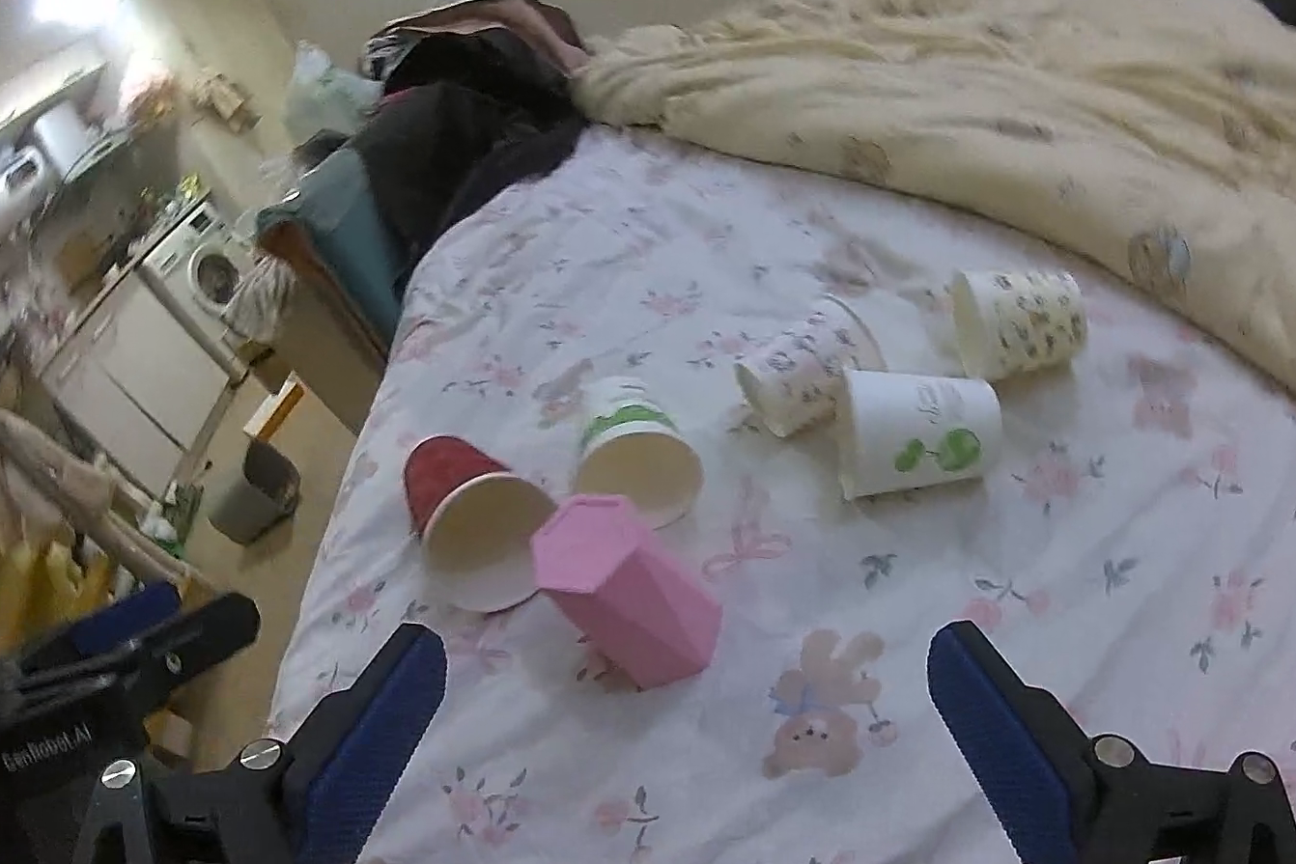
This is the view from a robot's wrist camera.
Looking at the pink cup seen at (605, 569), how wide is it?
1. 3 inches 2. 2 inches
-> 2.
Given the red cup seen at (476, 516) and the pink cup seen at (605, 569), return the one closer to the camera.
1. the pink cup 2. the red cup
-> 1.
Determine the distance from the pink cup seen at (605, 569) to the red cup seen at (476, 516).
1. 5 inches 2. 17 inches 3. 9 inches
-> 1.
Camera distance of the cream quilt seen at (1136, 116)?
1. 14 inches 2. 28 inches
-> 1.
